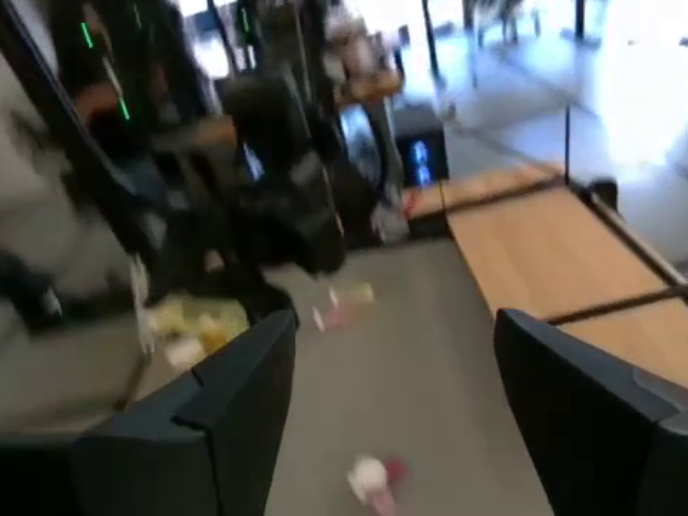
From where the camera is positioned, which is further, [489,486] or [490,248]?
[490,248]

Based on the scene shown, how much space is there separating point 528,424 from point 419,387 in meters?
0.43

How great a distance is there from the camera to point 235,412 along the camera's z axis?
6.4cm

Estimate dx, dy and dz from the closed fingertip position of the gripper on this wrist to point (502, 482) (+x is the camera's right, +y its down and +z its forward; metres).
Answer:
(0.125, 0.180, 0.295)

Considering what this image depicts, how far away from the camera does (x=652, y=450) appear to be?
0.06 m

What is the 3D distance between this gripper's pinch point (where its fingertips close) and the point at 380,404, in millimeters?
416

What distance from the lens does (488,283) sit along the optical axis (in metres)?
0.53

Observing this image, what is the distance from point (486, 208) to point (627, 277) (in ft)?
0.67

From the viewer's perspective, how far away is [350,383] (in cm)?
53.2

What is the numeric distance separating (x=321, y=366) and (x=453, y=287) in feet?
0.64

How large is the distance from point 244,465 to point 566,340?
0.06 meters

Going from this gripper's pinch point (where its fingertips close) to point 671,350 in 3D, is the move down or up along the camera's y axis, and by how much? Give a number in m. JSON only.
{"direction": "down", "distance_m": 0.064}

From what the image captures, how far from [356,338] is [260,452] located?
510mm

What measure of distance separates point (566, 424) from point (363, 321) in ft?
1.72

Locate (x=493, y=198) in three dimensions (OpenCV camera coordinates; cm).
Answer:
(20.9, -8.3, 64.1)

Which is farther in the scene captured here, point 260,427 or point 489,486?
point 489,486

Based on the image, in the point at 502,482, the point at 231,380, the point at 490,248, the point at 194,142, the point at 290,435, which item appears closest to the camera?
the point at 231,380

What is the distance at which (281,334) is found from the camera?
0.295 ft

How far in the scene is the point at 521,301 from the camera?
0.49 meters

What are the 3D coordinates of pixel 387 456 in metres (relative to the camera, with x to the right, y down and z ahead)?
(0.043, 0.194, 0.452)

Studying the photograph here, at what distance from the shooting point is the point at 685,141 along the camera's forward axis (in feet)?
6.24

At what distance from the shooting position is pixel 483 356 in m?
0.51

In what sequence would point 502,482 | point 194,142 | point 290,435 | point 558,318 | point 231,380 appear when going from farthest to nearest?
point 290,435
point 558,318
point 502,482
point 194,142
point 231,380

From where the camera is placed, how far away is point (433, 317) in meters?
0.57

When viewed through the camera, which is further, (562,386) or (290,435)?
(290,435)

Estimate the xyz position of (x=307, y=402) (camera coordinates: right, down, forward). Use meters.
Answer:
(-0.041, 0.163, 0.529)

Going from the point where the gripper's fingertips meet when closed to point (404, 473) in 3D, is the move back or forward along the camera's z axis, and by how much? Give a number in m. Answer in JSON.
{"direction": "forward", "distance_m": 0.326}
